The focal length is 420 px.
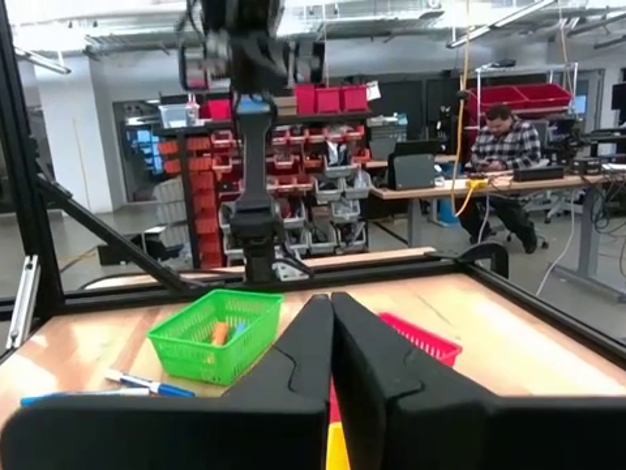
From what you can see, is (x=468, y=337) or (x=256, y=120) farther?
(x=256, y=120)

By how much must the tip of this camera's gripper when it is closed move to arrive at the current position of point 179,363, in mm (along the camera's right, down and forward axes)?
(-156, 127, 358)

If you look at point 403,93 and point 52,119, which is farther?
point 52,119

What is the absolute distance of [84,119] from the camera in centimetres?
446.1

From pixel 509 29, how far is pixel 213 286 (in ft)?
16.020

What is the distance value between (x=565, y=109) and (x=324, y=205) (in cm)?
269.8

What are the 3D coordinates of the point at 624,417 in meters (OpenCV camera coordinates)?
(0.025, 0.014, 0.035)

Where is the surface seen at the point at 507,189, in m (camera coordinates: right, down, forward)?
(1.012, -0.235, 2.258)

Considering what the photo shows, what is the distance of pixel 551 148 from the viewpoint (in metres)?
2.775

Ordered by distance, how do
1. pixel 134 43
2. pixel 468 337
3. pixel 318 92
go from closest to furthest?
pixel 468 337 → pixel 318 92 → pixel 134 43

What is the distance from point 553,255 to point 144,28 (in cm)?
423.8

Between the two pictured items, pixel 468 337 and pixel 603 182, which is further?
pixel 603 182

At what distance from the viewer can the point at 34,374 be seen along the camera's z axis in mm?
491

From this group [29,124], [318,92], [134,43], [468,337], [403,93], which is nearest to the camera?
[468,337]

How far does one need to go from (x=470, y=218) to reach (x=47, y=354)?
292.7 cm

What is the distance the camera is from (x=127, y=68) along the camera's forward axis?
4398 millimetres

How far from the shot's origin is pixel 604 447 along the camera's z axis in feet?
0.115

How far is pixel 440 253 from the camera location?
0.818 metres

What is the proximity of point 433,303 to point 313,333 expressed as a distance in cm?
60.4

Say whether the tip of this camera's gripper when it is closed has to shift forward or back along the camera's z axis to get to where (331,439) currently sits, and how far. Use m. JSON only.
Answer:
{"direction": "forward", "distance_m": 0.187}

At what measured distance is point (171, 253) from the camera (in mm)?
2774

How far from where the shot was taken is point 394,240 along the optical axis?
3465mm

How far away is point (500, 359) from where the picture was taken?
0.487 m

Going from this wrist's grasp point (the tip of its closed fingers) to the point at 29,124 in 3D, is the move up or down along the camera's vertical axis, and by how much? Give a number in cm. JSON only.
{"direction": "up", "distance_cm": 19.0}

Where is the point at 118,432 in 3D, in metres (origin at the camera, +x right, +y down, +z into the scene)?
(-0.016, 0.016, 0.032)

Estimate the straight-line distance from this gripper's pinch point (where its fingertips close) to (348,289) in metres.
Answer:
0.623

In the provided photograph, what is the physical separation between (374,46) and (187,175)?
119.55 inches
